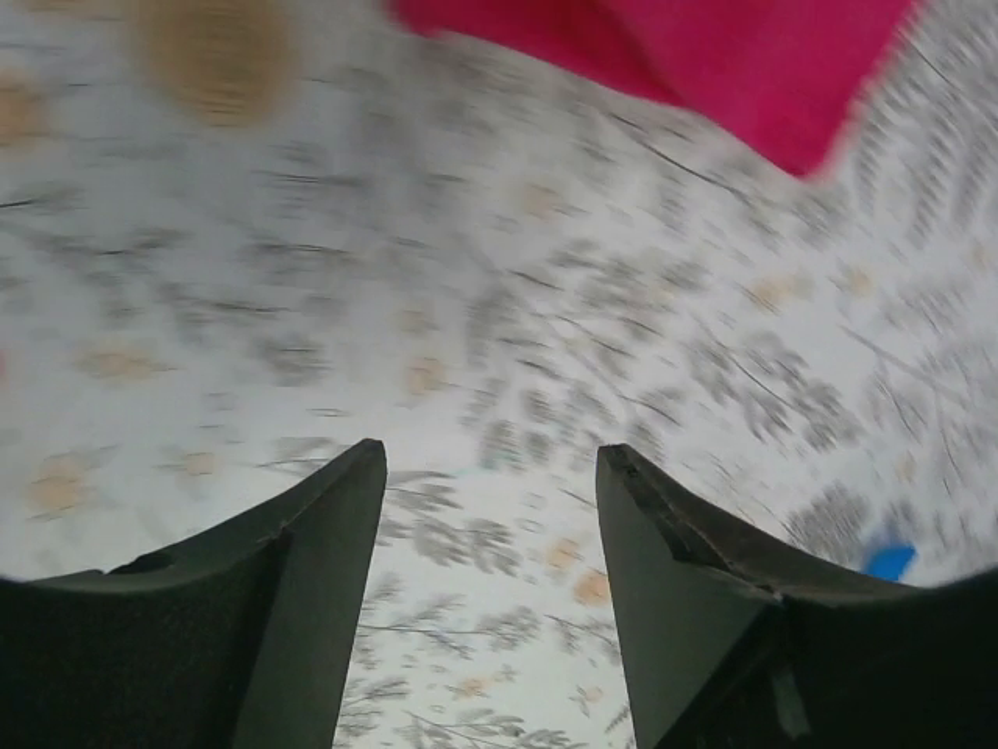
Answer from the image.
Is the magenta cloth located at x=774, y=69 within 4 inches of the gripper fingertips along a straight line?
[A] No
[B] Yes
[A]
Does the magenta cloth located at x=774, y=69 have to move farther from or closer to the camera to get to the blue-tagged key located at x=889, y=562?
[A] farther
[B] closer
[A]
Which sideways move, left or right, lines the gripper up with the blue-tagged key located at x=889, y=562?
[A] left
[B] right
[B]
